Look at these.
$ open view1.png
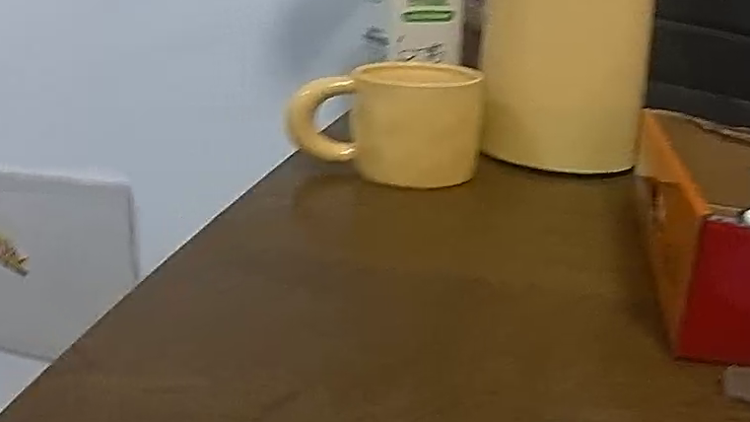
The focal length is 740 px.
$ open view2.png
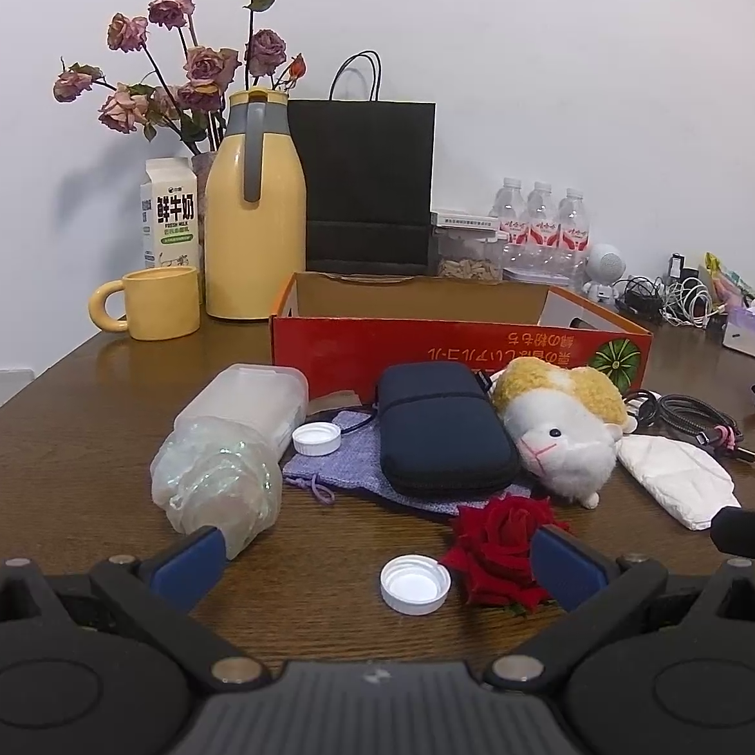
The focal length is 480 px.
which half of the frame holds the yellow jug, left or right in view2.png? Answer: left
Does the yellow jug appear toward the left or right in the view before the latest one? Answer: right
